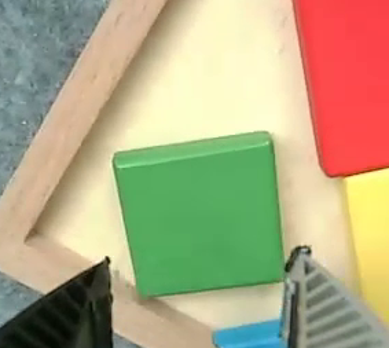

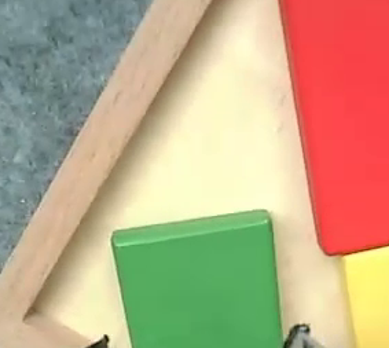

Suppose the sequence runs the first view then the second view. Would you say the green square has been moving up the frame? no
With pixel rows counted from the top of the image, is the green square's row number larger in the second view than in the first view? yes
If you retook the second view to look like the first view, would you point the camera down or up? down
